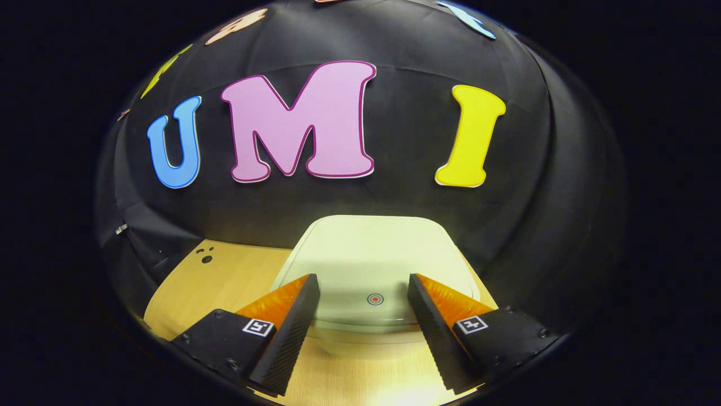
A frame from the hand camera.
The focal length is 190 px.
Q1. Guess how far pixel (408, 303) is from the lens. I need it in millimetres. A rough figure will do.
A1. 133

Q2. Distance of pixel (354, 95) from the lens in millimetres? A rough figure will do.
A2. 281

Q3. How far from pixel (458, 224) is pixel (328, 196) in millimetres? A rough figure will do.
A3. 389

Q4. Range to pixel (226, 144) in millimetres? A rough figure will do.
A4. 318

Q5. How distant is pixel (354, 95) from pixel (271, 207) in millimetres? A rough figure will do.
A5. 368

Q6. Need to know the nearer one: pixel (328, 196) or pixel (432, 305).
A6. pixel (432, 305)

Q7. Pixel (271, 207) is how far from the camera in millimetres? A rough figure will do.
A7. 443

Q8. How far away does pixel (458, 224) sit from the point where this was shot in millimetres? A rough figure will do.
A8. 493

